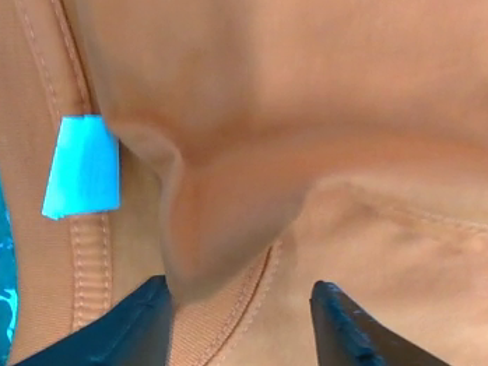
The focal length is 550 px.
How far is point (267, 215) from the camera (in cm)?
14.2
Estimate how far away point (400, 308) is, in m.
0.183
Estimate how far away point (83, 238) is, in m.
0.159
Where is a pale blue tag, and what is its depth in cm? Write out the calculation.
Pixel: (80, 165)
Endpoints: (81, 116), (81, 214)
Size in pixels = 214 - 116 = 98 px
True size ≈ 2.6 cm
Depth = focal length · true size / size in pixels = 550 · 2.6 / 98 = 14.6 cm
